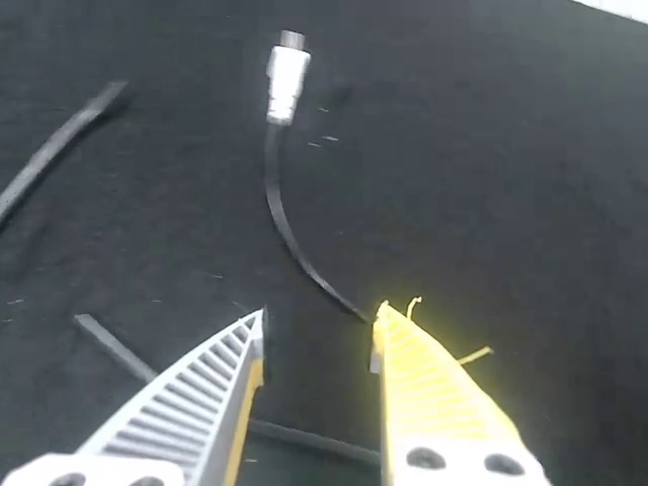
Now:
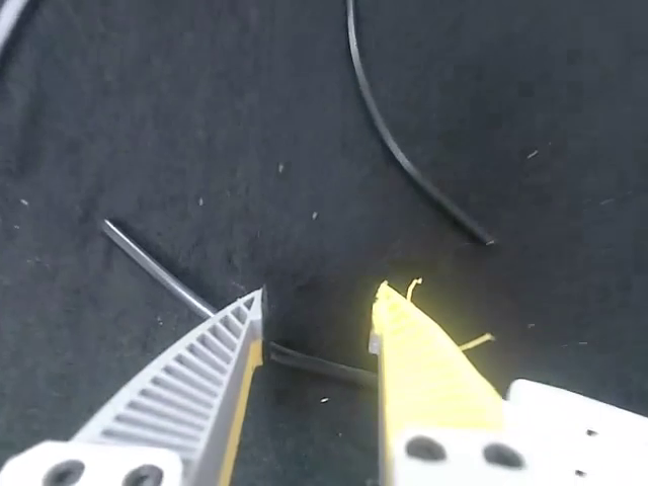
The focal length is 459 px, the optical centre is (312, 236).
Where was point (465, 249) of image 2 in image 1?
hidden
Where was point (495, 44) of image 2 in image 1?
[391, 194]
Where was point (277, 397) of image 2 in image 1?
hidden
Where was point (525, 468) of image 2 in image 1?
on the gripper
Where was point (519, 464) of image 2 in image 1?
on the gripper
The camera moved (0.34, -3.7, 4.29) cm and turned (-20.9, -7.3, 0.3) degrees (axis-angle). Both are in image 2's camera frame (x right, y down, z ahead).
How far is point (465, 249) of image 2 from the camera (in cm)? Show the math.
In image 1: hidden, so can't triangulate
Depth by eye ≈ 16.2 cm
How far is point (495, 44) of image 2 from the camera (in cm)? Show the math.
In image 1: (391, 194)
Lens distortion: small
Corrected for the turn = (391, 194) rotated by (20.9, 7.3, -0.3) degrees = (465, 5)
Disparity in y = 5 - 44 = -39 px
Pixels from centre = 5 - 236 = -231 px
Depth = (focal length × move down - pixels from centre × move ahead) / disparity = (459 × (-3.7) - (-231) × 4.29) / (-39) = (-1698.3 - (-990.99)) / (-39) = -707.31 / (-39) = 18.1 cm
